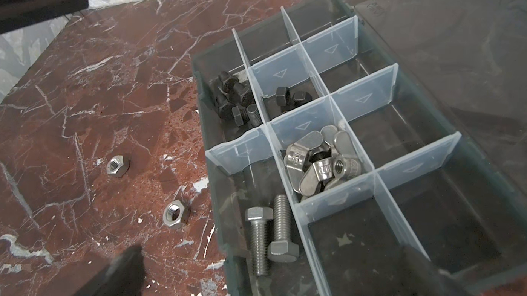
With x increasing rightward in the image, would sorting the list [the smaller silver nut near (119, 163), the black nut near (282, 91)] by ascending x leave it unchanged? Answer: yes
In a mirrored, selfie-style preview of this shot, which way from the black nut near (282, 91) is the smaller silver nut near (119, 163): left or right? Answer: right
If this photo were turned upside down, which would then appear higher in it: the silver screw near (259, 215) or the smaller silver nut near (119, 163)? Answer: the silver screw
